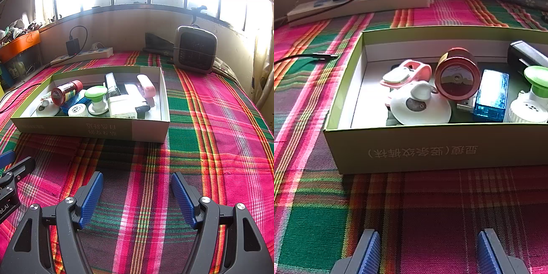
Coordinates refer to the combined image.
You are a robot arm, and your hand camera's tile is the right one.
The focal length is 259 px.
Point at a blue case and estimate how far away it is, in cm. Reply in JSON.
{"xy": [491, 96], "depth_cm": 17.5}
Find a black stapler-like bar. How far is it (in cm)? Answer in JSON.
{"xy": [528, 56], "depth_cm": 19.9}
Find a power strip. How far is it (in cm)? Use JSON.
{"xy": [360, 1], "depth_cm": 35.9}
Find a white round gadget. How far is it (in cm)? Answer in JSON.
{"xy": [419, 104], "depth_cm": 16.1}
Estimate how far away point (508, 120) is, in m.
0.181
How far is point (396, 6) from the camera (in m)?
0.372
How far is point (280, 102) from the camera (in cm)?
21.0
